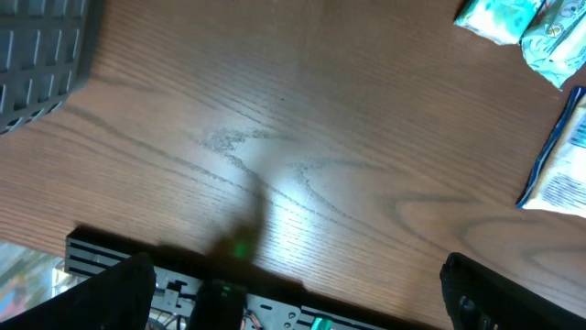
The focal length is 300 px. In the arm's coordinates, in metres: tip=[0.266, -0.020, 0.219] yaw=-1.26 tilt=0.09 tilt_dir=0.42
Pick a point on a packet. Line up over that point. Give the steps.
Packet: pixel (497, 18)
Spot straight below the gripper: (297, 117)
Gap right in the picture ≈ 0.163 m
Gap up in the picture ≈ 0.094 m
Picture right, in the arm's axes = (cos(yaw), sin(yaw)) = (cos(-1.26), sin(-1.26)) = (0.306, -0.952)
Picture up, in the arm's axes = (-sin(yaw), cos(yaw)) = (0.952, 0.306)
Move = gap right × picture right + gap up × picture up = 0.163 × (0.306, -0.952) + 0.094 × (0.952, 0.306) = (0.139, -0.126) m
Goal = tip + move = (0.266, -0.020) + (0.139, -0.126) = (0.405, -0.146) m
Length of the move = √(0.139² + (-0.126)²) = 0.188 m
Lined up before the move (within 0.02 m)? 0.188 ≥ 0.02, so no
